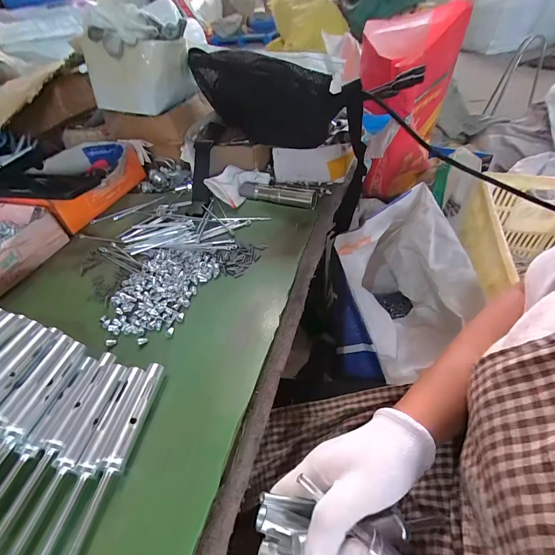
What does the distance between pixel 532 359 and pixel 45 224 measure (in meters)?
0.543

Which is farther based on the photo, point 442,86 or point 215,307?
point 442,86

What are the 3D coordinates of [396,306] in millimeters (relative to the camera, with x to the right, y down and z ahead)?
(337, 82, 879)

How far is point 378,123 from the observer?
0.782 m

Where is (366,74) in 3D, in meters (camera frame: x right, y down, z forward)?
(0.230, -0.526, 0.808)

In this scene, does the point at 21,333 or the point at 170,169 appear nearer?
the point at 21,333

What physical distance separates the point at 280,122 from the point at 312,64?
340 mm

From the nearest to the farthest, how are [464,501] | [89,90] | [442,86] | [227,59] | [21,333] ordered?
[464,501] → [21,333] → [227,59] → [89,90] → [442,86]

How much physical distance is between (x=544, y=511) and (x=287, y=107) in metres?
0.523

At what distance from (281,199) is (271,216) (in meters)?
0.031

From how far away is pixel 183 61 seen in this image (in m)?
0.507

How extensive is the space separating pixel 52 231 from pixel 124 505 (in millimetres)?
370

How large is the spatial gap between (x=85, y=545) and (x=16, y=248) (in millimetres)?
346

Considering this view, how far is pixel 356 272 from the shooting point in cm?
69.2

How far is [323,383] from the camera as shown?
630 mm

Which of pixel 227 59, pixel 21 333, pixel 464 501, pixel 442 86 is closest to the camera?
pixel 464 501

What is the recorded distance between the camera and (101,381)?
0.288m

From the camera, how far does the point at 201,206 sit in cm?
48.6

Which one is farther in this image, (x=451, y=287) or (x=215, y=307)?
(x=451, y=287)

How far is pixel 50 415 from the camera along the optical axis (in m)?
0.266

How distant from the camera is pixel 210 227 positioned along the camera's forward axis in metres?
0.458

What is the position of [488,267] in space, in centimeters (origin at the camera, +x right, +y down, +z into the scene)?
(42.0, -2.1, 61.8)

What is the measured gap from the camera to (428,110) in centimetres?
94.2
